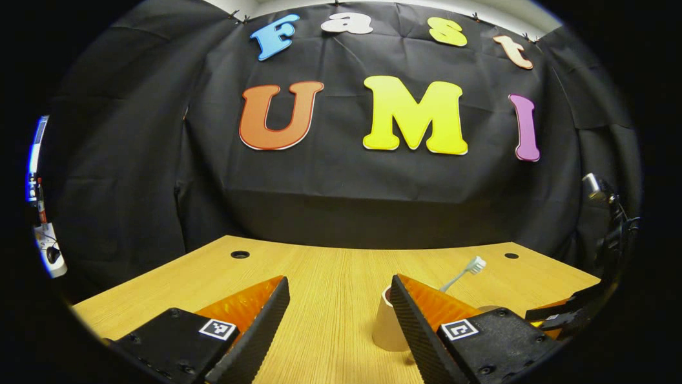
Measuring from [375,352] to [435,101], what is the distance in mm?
786

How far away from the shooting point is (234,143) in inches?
25.18

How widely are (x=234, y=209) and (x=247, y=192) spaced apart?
3.41 inches

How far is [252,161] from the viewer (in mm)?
635

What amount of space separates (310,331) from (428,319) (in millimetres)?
244

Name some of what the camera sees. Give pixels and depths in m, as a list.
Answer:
- cup (389,331): 0.194 m

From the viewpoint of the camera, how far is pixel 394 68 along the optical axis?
620mm

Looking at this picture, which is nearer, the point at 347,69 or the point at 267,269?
the point at 267,269

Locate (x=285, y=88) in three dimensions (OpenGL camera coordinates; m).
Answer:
(-0.202, 0.429, -0.652)

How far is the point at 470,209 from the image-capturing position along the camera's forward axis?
1.966ft

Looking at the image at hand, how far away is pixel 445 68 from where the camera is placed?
609mm

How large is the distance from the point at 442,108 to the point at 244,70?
787 millimetres

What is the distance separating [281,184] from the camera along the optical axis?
2.059 ft

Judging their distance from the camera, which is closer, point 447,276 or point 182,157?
point 447,276

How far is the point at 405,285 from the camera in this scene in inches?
4.75

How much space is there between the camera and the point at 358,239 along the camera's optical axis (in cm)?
62.8

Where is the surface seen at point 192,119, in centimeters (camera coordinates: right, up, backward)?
(-56.6, 32.1, -59.5)

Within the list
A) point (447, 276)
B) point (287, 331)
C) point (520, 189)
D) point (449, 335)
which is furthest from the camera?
point (520, 189)
